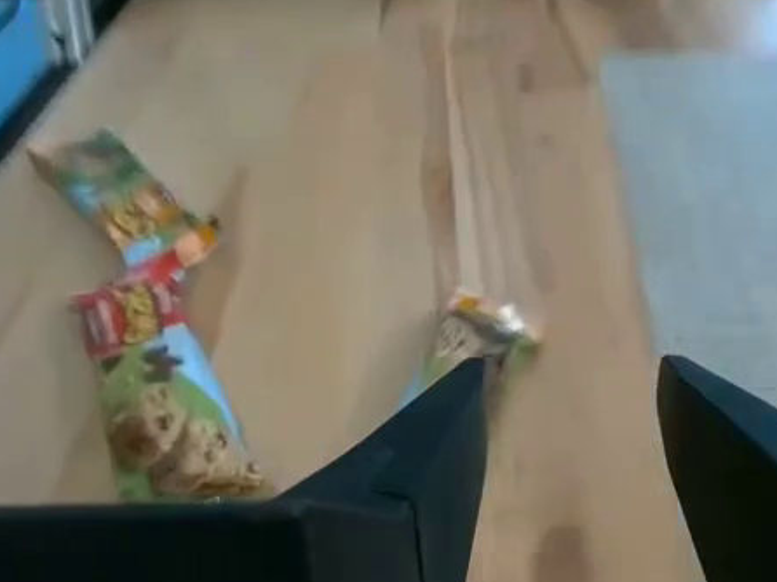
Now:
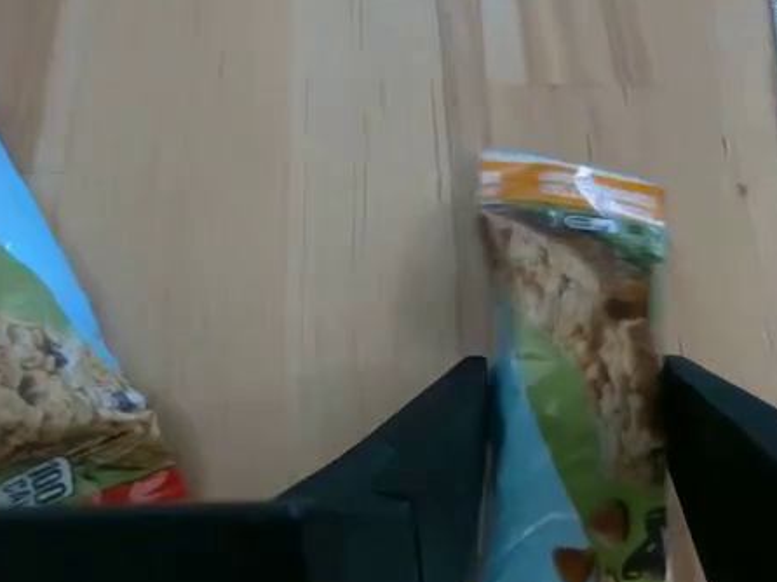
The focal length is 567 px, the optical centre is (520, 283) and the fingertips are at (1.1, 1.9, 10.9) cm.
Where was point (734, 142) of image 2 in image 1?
[609, 313]
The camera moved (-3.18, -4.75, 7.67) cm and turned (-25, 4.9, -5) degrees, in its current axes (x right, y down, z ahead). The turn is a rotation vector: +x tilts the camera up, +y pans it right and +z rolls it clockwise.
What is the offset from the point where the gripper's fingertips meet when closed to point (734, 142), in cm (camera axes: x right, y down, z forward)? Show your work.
In image 1: (609, 313)
Lens distortion: small
Corrected for the turn = (609, 313) rotated by (25, -4.9, 5) degrees = (572, 62)
Shift in x = 572 - 734 = -162 px
Pixels from centre = 572 - 520 = 52 px
Depth = (focal length * move right - pixels from centre * move ahead) / shift = (567 * (-3.18) - 52 * 7.67) / (-162) = (-1803.06 - 398.84) / (-162) = -2201.9 / (-162) = 13.6 cm
Right of the camera = (x - centre x) * depth / focal length = (734 - 520) * 13.6 / 567 = 5.1 cm
Down from the camera = (y - centre y) * depth / focal length = (142 - 283) * 13.6 / 567 = -3.4 cm
Offset = (right, down, depth) - fingertips = (5.1, -3.4, 13.6) - (1.1, 1.9, 10.9) = (4.0, -5.3, 2.7) cm
Between the fingers? no
